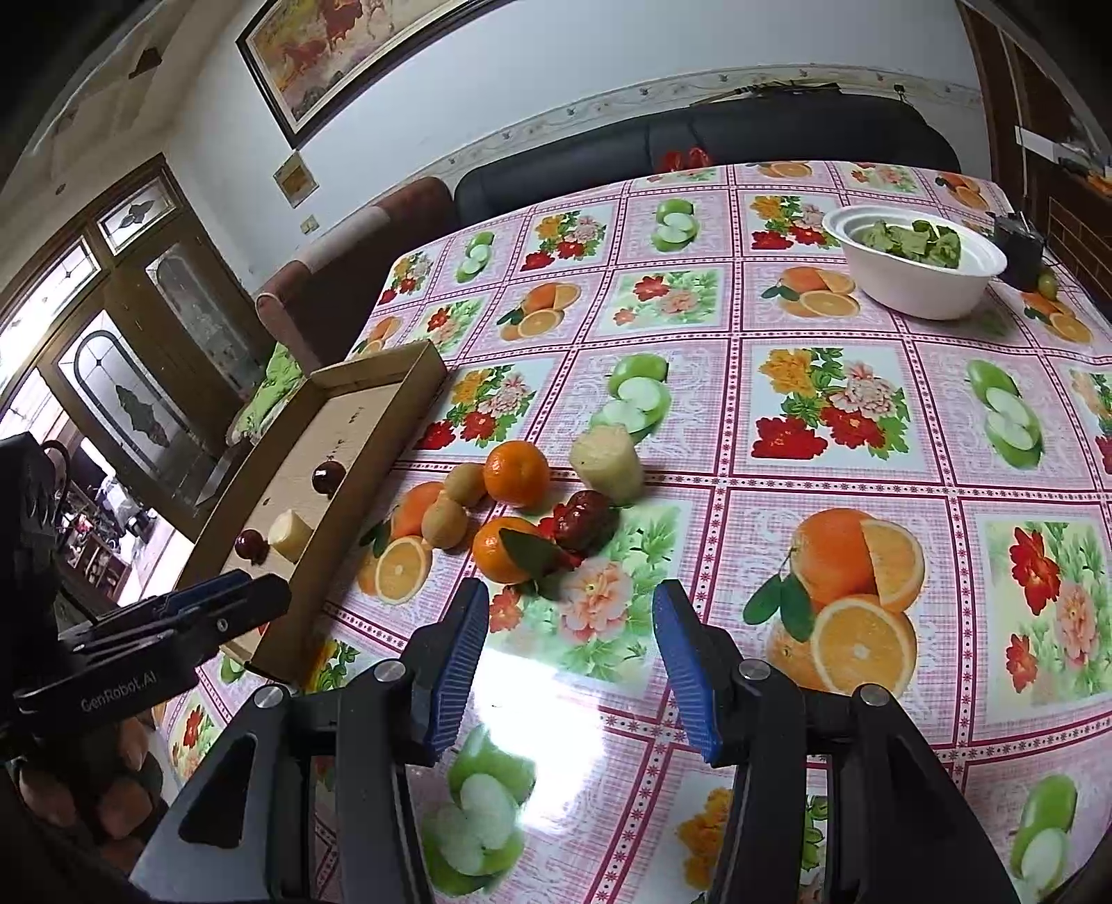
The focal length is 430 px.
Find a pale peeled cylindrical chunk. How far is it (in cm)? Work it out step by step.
Position in the image: (609, 454)
Edges: (586, 430), (635, 501)
Span in the image = √((635 - 586)² + (501 - 430)²) = 86 px
Real span ≈ 4.3 cm
Distance = focal length × real span / span in the image = 430 × 4.3 / 86 = 21.5 cm
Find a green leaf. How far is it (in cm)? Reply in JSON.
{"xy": [529, 553], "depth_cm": 18.9}
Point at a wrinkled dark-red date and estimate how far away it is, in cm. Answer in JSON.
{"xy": [584, 522], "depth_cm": 20.1}
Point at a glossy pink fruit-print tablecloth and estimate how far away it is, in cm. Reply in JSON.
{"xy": [835, 432], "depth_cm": 19.5}
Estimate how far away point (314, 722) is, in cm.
6.1
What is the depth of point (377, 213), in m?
1.293
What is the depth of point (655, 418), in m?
0.247
